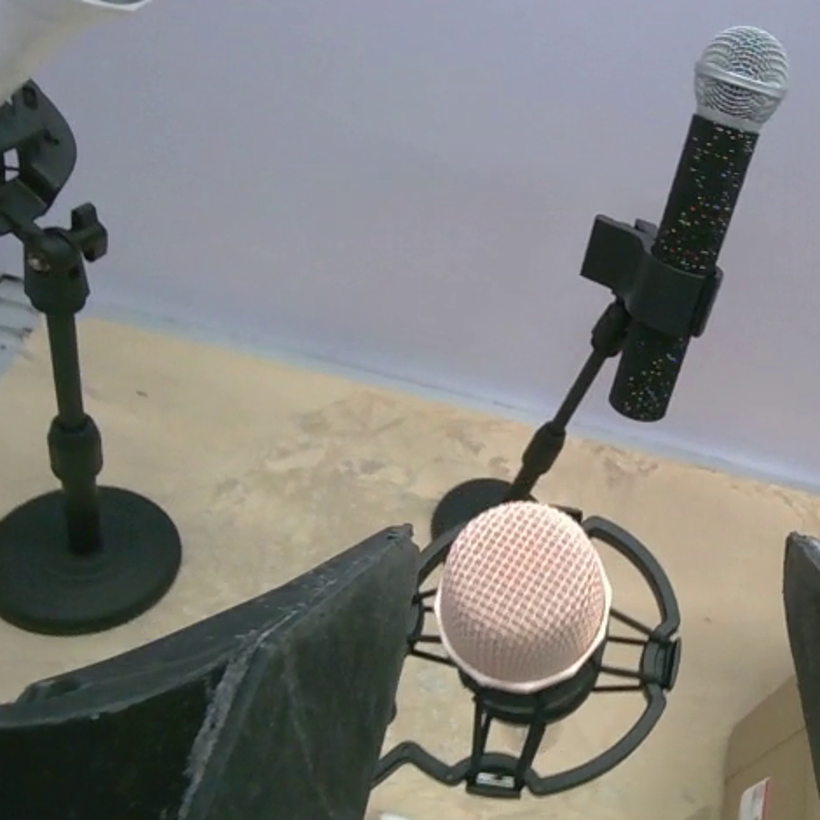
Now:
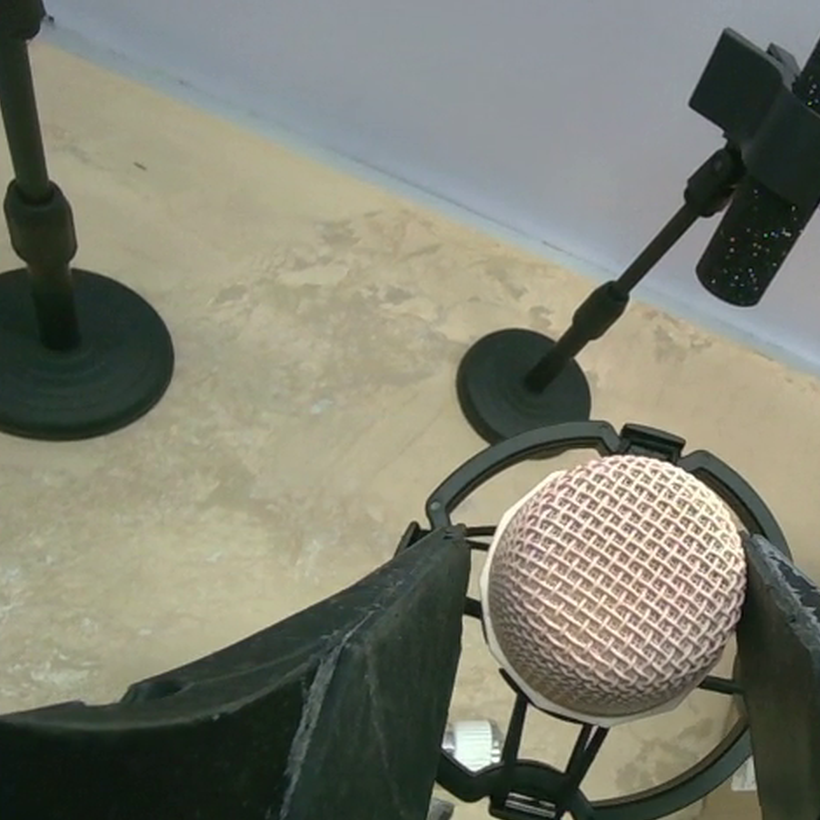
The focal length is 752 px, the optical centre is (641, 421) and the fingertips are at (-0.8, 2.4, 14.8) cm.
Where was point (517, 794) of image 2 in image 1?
[484, 773]
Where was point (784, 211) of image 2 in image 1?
[666, 342]
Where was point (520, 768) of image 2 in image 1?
[486, 757]
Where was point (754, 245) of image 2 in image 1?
[648, 371]
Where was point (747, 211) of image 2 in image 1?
[637, 346]
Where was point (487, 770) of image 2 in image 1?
[462, 761]
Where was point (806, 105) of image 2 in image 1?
[663, 262]
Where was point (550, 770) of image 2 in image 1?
[509, 756]
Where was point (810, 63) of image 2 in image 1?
[660, 231]
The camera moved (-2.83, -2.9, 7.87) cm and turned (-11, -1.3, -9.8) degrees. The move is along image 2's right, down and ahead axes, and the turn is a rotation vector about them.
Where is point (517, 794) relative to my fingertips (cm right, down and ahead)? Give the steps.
Match in image 1: (484, 773)
Lens distortion: small
With the camera's turn undone = (484, 773) rotated by (11, 1.3, 9.8) degrees = (469, 582)
Shift in y = 582 - 794 = -212 px
Pixels from centre = 582 - 421 = 161 px
Depth = (focal length * move down - pixels from centre * move ahead) / shift = (752 * (-2.9) - 161 * 7.87) / (-212) = (-2180.8 - 1267.07) / (-212) = -3447.87 / (-212) = 16.3 cm
Right of the camera = (x - centre x) * depth / focal length = (517 - 641) * 16.3 / 752 = -2.7 cm
Down from the camera = (y - centre y) * depth / focal length = (794 - 421) * 16.3 / 752 = 8.1 cm
From the fingertips = (right, down, depth) - fingertips = (-2.7, 8.1, 16.3) - (-0.8, 2.4, 14.8) = (-1.9, 5.7, 1.5) cm
Would closing now pinch that exact spot? no
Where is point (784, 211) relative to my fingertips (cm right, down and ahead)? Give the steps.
Match in image 1: (666, 342)
Lens distortion: small
With the camera's turn undone = (666, 342) rotated by (11, 1.3, 9.8) degrees = (711, 199)
Shift in x = 711 - 784 = -73 px
Pixels from centre = 711 - 641 = 70 px
Depth = (focal length * move right - pixels from centre * move ahead) / shift = (752 * (-2.83) - 70 * 7.87) / (-73) = (-2128.16 - 550.9) / (-73) = -2679.06 / (-73) = 36.7 cm
Right of the camera = (x - centre x) * depth / focal length = (784 - 641) * 36.7 / 752 = 7.0 cm
Down from the camera = (y - centre y) * depth / focal length = (211 - 421) * 36.7 / 752 = -10.2 cm
From the fingertips = (right, down, depth) - fingertips = (7.0, -10.2, 36.7) - (-0.8, 2.4, 14.8) = (7.8, -12.6, 21.9) cm
Would closing now pinch that exact spot? no
